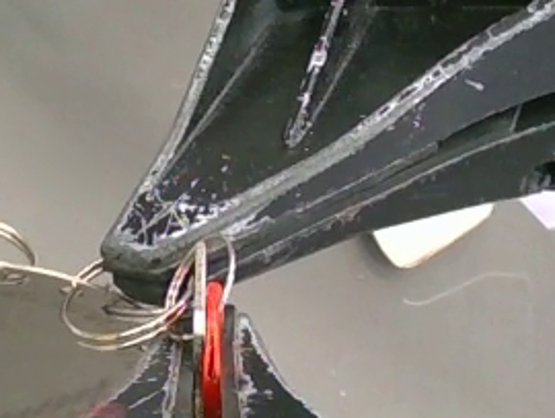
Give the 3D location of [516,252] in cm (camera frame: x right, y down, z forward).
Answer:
(25.7, 4.7, 88.1)

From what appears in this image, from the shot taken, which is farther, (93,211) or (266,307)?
(266,307)

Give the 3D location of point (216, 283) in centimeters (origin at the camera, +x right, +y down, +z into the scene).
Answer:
(-1.0, 1.2, 13.3)

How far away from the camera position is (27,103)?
48.8 centimetres

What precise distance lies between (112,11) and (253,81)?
1.433ft

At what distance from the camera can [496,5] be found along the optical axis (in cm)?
15.7

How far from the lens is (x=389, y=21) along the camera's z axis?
0.162 metres

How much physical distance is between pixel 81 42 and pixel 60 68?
30 millimetres

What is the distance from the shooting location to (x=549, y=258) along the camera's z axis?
3.063ft

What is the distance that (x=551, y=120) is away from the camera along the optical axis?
0.146m

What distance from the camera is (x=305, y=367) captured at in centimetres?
59.0

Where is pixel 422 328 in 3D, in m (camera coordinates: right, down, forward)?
(0.126, 0.104, 0.711)

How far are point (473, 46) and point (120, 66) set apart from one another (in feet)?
1.468

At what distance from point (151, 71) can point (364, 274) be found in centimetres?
24.5

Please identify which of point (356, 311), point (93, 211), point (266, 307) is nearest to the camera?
point (93, 211)

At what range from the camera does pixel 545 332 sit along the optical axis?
87.0 centimetres

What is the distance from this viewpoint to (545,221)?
988 millimetres

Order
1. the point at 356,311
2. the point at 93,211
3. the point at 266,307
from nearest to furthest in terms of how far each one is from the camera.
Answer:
the point at 93,211 < the point at 266,307 < the point at 356,311

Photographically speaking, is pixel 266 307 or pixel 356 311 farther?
pixel 356 311

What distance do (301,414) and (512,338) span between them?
76.1 cm

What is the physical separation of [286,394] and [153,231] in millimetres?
41

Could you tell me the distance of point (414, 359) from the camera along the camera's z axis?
2.255 ft

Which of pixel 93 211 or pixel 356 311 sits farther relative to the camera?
pixel 356 311
